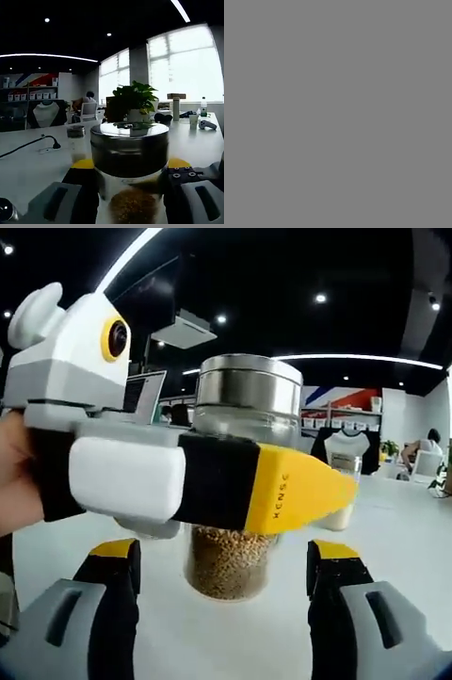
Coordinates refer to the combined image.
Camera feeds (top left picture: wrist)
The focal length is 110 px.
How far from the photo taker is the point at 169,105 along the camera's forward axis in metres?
1.704

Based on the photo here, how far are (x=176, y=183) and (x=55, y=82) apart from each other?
5202 millimetres

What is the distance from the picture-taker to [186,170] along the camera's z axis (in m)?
0.062

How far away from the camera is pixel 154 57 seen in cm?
240.8

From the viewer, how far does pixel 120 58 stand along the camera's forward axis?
335.3cm

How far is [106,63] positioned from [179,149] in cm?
417.0

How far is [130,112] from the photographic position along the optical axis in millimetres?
884

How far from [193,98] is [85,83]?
4694 mm

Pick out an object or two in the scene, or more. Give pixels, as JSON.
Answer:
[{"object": "white worktop", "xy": [16, 171]}]

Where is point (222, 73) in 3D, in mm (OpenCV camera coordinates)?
(1977, -717, 1188)

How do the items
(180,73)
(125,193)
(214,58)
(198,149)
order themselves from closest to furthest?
(125,193) → (198,149) → (214,58) → (180,73)

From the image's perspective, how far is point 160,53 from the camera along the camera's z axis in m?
2.241

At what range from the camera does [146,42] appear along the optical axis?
2458 mm

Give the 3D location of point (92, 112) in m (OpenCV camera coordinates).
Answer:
(-0.472, 0.007, 2.681)

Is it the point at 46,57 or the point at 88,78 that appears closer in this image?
the point at 46,57

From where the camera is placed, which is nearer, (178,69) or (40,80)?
(178,69)

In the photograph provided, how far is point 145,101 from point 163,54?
81.23 inches

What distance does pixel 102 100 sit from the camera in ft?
13.811
